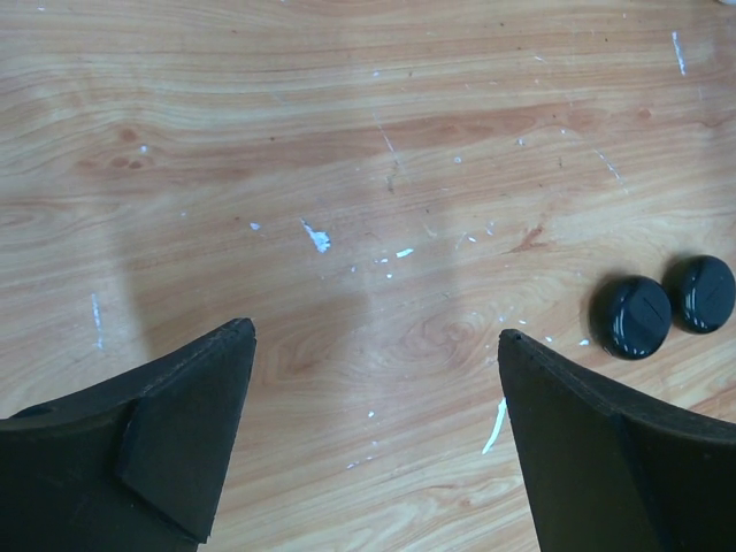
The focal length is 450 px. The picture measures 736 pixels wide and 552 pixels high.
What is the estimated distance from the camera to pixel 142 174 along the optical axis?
0.175 meters

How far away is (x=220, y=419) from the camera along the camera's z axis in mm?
122

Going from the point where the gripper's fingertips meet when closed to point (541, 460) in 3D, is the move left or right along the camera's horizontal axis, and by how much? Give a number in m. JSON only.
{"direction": "right", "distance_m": 0.041}

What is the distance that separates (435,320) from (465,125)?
3.85 inches

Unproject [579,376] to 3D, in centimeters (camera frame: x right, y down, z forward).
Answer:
(4.6, 2.2, 10.0)

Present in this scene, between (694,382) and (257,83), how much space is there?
0.320 m

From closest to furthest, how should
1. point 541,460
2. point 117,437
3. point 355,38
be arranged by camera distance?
point 117,437 < point 541,460 < point 355,38

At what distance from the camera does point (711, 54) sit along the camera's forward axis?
0.281 m

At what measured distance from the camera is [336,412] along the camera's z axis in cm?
20.9

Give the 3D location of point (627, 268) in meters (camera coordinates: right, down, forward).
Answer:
(0.151, -0.007, 0.267)

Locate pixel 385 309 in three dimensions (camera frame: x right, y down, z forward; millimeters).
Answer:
(5, 14, 214)

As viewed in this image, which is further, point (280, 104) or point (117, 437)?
point (280, 104)

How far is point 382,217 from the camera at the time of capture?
0.692 feet

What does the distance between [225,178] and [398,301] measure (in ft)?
0.311

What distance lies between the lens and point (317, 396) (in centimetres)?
20.5

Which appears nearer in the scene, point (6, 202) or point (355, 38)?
point (6, 202)

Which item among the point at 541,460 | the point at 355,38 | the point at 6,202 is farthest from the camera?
the point at 355,38

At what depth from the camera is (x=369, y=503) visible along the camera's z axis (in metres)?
0.217

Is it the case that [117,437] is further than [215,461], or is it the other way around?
[215,461]

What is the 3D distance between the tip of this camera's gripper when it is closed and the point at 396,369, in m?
0.074

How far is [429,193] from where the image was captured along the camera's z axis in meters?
0.219

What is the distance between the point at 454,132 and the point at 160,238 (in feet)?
0.471

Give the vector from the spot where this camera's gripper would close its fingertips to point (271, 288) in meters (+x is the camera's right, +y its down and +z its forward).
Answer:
(-0.044, -0.015, 0.045)

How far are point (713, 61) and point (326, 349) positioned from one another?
30.3cm

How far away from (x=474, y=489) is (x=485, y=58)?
0.224m

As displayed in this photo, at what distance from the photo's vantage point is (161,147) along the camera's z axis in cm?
17.7

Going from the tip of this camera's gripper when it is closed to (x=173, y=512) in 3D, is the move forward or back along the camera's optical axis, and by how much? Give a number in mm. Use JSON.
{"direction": "back", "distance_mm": 54}
